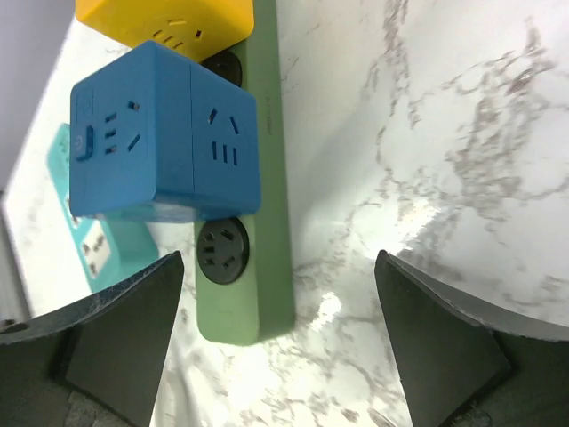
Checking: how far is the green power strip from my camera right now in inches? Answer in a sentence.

That's 6.6 inches.

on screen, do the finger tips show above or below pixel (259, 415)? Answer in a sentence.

The finger tips appear above pixel (259, 415) in the picture.

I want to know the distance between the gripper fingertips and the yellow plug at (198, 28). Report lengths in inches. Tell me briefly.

4.6 inches, roughly.

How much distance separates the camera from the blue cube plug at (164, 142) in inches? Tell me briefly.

4.7 inches from the camera.

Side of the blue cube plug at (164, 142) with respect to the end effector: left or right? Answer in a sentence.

That's left.

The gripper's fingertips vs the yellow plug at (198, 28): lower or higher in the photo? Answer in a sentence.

In the photo, the gripper's fingertips appear lower than the yellow plug at (198, 28).

